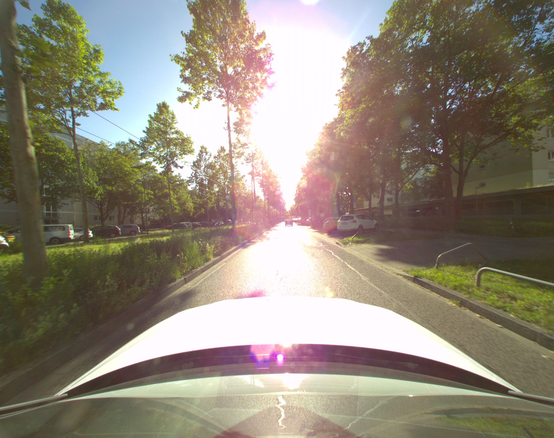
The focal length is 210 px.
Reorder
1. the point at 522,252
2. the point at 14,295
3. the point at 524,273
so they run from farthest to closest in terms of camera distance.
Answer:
the point at 522,252, the point at 524,273, the point at 14,295

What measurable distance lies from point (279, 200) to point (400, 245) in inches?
2629

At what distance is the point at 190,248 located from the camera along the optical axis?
21.8 ft

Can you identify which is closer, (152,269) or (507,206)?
(152,269)

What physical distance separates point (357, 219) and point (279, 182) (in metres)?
50.6

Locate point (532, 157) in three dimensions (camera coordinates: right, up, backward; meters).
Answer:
(31.10, 7.30, -25.58)

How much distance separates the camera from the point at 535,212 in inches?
946

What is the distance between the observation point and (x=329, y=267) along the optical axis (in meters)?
6.65

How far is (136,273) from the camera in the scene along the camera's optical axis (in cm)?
424

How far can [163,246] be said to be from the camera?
6.91 m

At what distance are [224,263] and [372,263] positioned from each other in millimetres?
5105

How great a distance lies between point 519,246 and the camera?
297 inches

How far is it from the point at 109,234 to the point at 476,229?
36.7 m

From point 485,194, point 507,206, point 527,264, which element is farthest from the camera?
point 507,206

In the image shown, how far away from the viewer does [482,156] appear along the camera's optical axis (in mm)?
31583

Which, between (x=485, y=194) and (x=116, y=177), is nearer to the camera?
(x=485, y=194)

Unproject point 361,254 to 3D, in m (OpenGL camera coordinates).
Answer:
(3.37, -1.51, -8.65)

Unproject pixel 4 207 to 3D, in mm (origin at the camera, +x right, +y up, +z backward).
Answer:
(-42030, 1599, -31515)

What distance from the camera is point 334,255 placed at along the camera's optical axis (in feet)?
27.9

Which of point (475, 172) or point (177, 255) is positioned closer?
point (177, 255)

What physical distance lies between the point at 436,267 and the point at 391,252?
312 centimetres

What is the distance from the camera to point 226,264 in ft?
23.5

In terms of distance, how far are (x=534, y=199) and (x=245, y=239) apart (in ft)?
116
